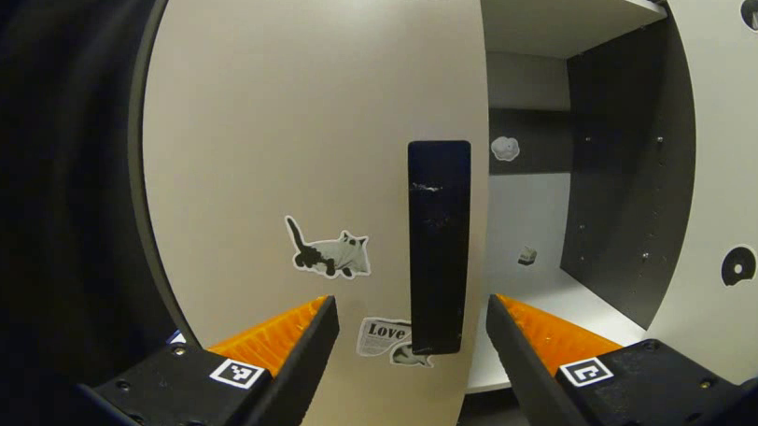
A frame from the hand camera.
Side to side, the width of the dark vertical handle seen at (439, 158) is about 2.8 cm.
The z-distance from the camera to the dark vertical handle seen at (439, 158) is 13.2 cm.
